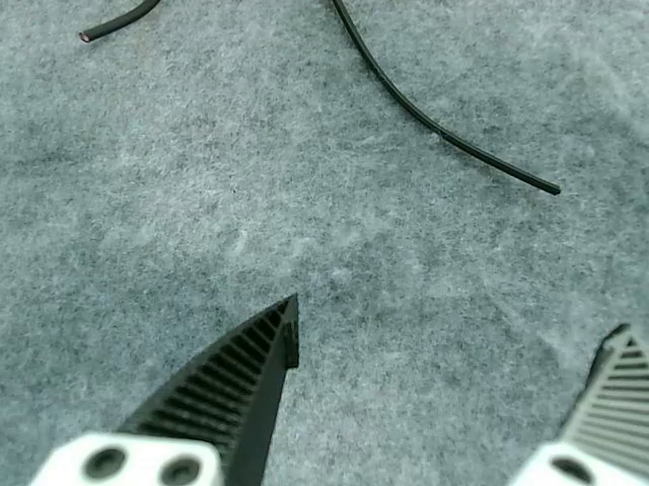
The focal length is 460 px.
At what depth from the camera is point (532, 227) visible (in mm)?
172

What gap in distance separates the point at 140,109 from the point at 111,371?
0.355 ft

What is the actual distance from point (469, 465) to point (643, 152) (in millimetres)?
133

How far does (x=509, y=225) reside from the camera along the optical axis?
0.172 m

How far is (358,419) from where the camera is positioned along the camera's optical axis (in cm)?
16.3

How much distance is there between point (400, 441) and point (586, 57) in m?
0.167

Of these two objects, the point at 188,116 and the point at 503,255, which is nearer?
the point at 503,255

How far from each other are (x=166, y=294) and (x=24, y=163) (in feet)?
0.289

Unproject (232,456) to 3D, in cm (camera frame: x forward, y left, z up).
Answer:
(7.8, 1.6, -3.6)

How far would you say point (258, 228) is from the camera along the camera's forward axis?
180 mm

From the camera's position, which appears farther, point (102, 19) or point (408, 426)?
point (102, 19)

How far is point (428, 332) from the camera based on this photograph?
0.167 metres

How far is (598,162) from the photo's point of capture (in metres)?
0.175

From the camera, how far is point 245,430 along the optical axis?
87 mm

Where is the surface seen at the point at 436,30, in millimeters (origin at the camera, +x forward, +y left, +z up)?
(194, -47, 90)

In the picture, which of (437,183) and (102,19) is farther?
(102,19)

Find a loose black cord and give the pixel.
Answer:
[448, 138]

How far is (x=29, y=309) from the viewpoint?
182 millimetres
